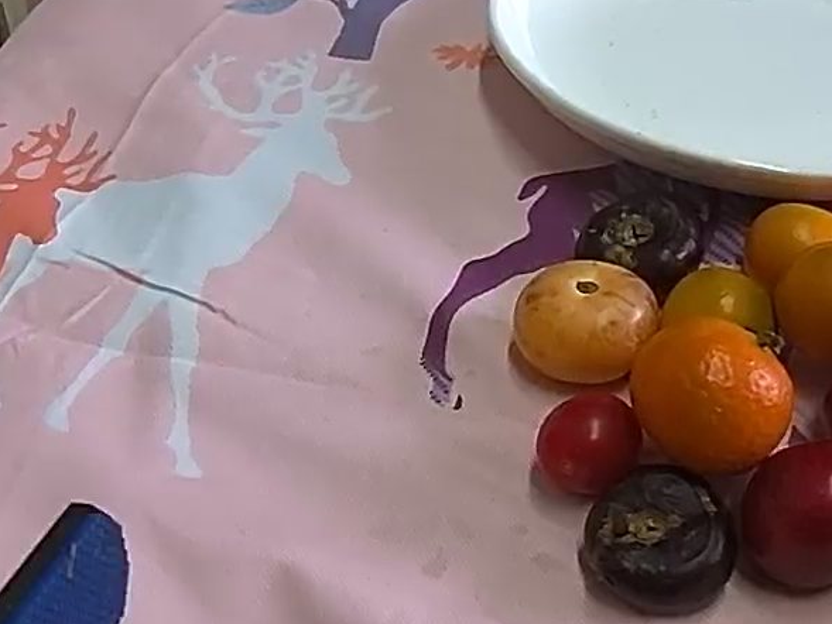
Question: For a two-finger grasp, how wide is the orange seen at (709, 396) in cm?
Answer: Roughly 4.4 centimetres.

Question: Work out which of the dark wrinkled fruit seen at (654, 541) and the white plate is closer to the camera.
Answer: The dark wrinkled fruit.

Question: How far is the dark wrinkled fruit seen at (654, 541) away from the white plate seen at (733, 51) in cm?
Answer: Roughly 27.1 centimetres.

